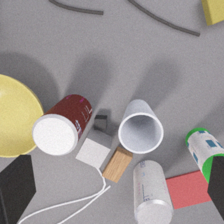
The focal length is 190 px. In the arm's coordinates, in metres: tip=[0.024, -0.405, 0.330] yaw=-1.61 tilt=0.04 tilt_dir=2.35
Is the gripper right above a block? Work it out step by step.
Block: at (100, 122)
Spot straight below the gripper: (127, 81)
Gap right in the picture ≈ -0.051 m
Gap up in the picture ≈ -0.077 m
Picture right, in the arm's axes = (cos(yaw), sin(yaw)) = (cos(-1.61), sin(-1.61)) = (-0.039, -0.999)
Picture up, in the arm's axes = (-sin(yaw), cos(yaw)) = (0.999, -0.039)
Move = gap right · picture right + gap up · picture up = -0.051 · (-0.039, -0.999) + (-0.077) · (0.999, -0.039) = (-0.075, 0.054) m
New position = tip + move = (0.024, -0.405) + (-0.075, 0.054) = (-0.051, -0.351) m
Length of the move = √((-0.075)² + 0.054²) = 0.092 m
Lined up (within 0.02 m)? 0.092 ≥ 0.02, so no
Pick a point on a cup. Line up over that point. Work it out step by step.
Cup: at (140, 128)
Spot straight below the gripper: (127, 81)
Gap right in the picture ≈ 0.025 m
Gap up in the picture ≈ -0.083 m
Picture right, in the arm's axes = (cos(yaw), sin(yaw)) = (cos(-1.61), sin(-1.61)) = (-0.039, -0.999)
Picture up, in the arm's axes = (-sin(yaw), cos(yaw)) = (0.999, -0.039)
Move = gap right · picture right + gap up · picture up = 0.025 · (-0.039, -0.999) + (-0.083) · (0.999, -0.039) = (-0.084, -0.022) m
New position = tip + move = (0.024, -0.405) + (-0.084, -0.022) = (-0.060, -0.427) m
Length of the move = √((-0.084)² + (-0.022)²) = 0.087 m
Lined up before moving (within 0.02 m)? 0.087 ≥ 0.02, so no
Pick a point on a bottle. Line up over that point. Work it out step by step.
Bottle: at (206, 150)
Spot straight below the gripper: (127, 81)
Gap right in the picture ≈ 0.135 m
Gap up in the picture ≈ -0.100 m
Picture right, in the arm's axes = (cos(yaw), sin(yaw)) = (cos(-1.61), sin(-1.61)) = (-0.039, -0.999)
Picture up, in the arm's axes = (-sin(yaw), cos(yaw)) = (0.999, -0.039)
Move = gap right · picture right + gap up · picture up = 0.135 · (-0.039, -0.999) + (-0.100) · (0.999, -0.039) = (-0.105, -0.131) m
New position = tip + move = (0.024, -0.405) + (-0.105, -0.131) = (-0.081, -0.536) m
Length of the move = √((-0.105)² + (-0.131)²) = 0.168 m
Lined up before moving (within 0.02 m)? 0.168 ≥ 0.02, so no
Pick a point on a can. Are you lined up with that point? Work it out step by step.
Can: at (62, 125)
Spot straight below the gripper: (127, 81)
Gap right in the picture ≈ -0.088 m
Gap up in the picture ≈ -0.042 m
Picture right, in the arm's axes = (cos(yaw), sin(yaw)) = (cos(-1.61), sin(-1.61)) = (-0.039, -0.999)
Picture up, in the arm's axes = (-sin(yaw), cos(yaw)) = (0.999, -0.039)
Move = gap right · picture right + gap up · picture up = -0.088 · (-0.039, -0.999) + (-0.042) · (0.999, -0.039) = (-0.039, 0.090) m
New position = tip + move = (0.024, -0.405) + (-0.039, 0.090) = (-0.015, -0.315) m
Length of the move = √((-0.039)² + 0.090²) = 0.098 m
Lined up (within 0.02 m)? 0.098 ≥ 0.02, so no
